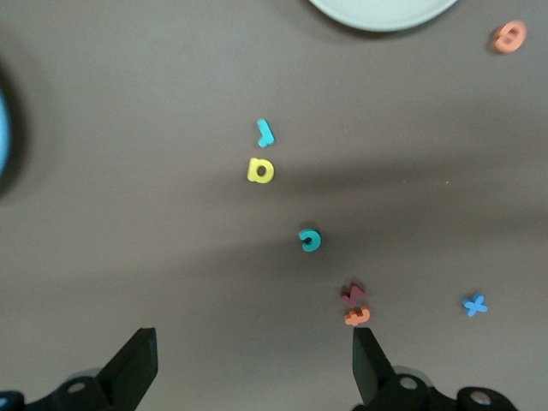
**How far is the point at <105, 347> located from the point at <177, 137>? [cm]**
27.1 centimeters.

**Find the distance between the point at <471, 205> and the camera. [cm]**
36.7 centimeters.

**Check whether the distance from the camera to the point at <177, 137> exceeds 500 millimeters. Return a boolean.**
False

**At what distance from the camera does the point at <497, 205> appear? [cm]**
36.9 centimeters.

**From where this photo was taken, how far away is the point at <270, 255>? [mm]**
374 millimeters.

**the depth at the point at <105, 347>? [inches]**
15.7 inches.

